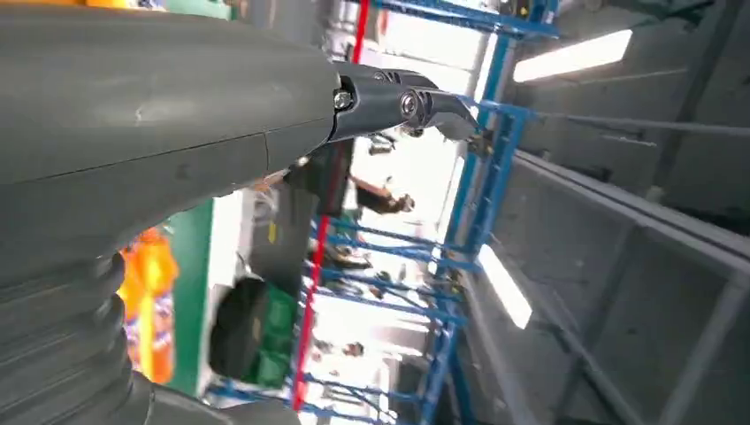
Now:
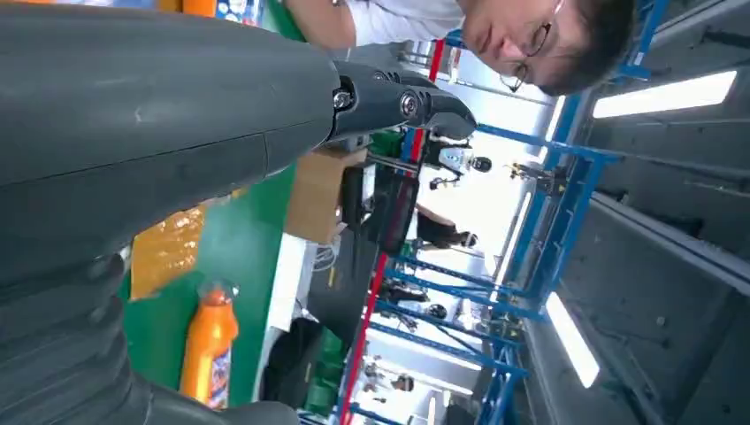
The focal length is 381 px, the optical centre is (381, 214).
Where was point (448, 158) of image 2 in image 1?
hidden
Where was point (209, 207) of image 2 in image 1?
hidden
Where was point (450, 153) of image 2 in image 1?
hidden
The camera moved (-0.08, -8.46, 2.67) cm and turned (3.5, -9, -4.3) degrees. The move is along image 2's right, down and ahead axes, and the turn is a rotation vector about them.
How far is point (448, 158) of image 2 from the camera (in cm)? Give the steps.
In image 1: hidden, so can't triangulate
Depth by eye ≈ 414.3 cm
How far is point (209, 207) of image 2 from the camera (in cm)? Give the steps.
In image 1: hidden, so can't triangulate
Depth by eye ≈ 56.7 cm
